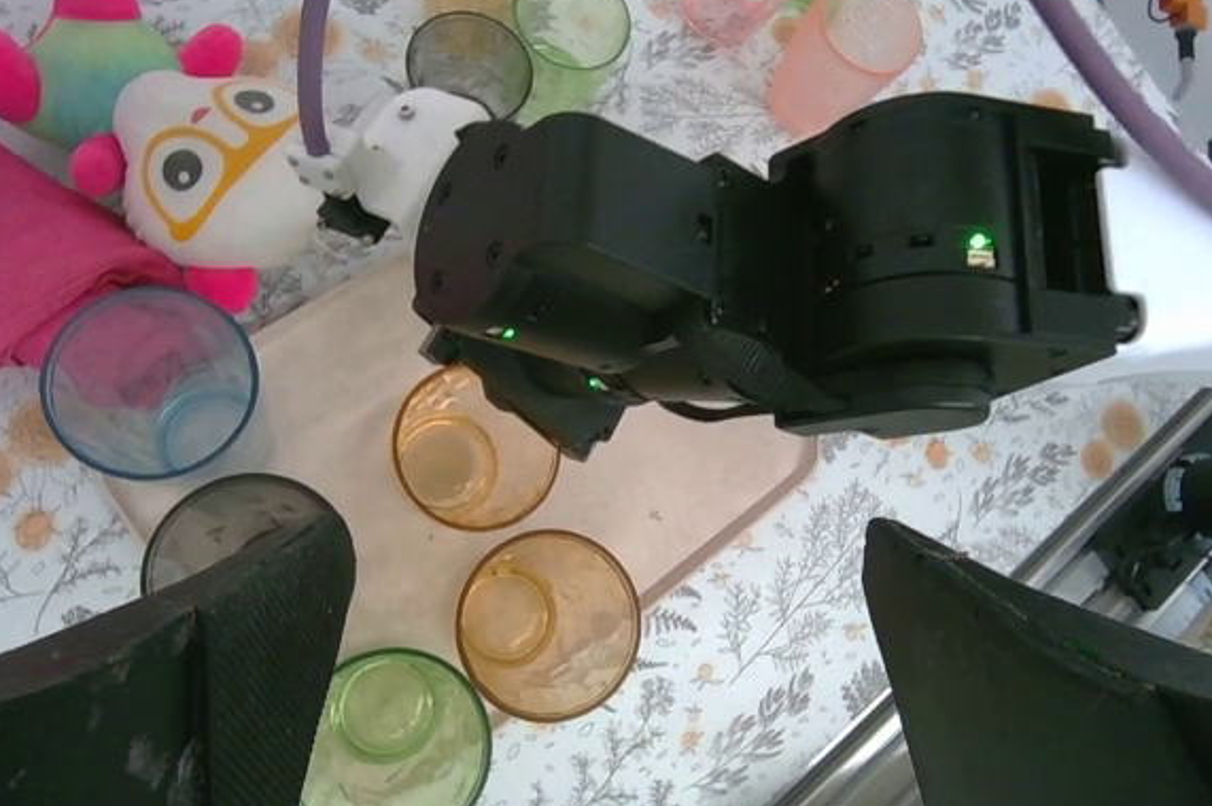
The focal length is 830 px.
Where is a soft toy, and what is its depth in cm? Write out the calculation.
Pixel: (215, 194)
Opposite edges: (149, 242), (285, 88)
Span in the image = √((285 - 149)² + (242 - 88)²) = 205 px
Actual span ≈ 11.3 cm
Distance from the camera = focal length · actual span / span in the image = 830 · 11.3 / 205 = 45.8 cm
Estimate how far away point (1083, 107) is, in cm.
70.1
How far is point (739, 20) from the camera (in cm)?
58.5
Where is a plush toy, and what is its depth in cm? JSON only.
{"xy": [56, 85], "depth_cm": 44.1}
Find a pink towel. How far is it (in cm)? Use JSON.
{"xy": [22, 251], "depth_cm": 40.7}
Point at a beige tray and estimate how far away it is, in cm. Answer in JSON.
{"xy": [673, 488], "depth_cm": 53.9}
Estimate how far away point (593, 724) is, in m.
0.50
